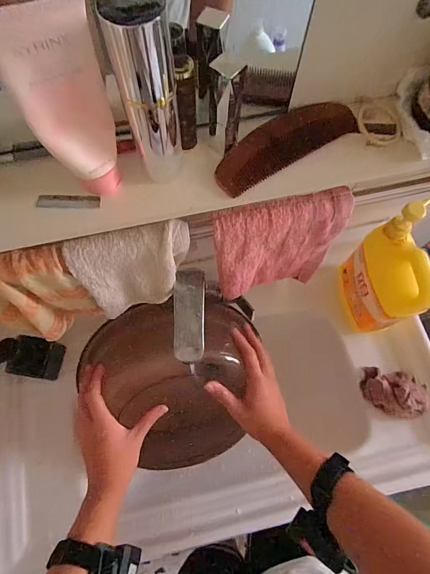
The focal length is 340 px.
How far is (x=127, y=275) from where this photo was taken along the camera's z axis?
1.355 ft

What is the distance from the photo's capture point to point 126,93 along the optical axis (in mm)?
233

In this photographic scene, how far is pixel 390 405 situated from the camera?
0.576 meters

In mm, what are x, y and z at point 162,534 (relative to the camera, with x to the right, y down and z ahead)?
(-80, 375, 509)

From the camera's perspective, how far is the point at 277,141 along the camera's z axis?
0.326 m

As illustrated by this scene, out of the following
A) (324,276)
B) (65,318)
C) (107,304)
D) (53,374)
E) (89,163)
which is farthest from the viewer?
(324,276)

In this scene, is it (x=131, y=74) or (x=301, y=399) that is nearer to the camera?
(x=131, y=74)

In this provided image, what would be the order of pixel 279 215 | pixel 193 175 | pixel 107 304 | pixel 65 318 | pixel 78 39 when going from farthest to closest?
pixel 65 318 > pixel 107 304 > pixel 279 215 > pixel 193 175 > pixel 78 39

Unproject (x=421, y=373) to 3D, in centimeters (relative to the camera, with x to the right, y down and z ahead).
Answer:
(37.2, 15.6, 60.2)

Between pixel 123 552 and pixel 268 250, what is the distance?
41.2 cm

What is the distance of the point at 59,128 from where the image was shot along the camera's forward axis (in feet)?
0.786

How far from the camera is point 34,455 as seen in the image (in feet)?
1.930

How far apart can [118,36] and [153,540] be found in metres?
0.606

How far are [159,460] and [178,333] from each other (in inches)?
9.77

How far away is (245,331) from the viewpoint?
0.547 metres

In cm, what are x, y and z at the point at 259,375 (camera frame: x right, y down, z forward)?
(6.6, 13.0, 49.6)

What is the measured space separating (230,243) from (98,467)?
326 millimetres

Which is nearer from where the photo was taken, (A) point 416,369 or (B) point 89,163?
(B) point 89,163

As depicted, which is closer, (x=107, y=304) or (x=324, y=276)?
(x=107, y=304)

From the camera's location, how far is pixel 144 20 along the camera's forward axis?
0.195m

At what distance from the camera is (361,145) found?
331 mm

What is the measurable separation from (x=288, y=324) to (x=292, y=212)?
450mm

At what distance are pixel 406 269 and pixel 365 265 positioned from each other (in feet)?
0.257
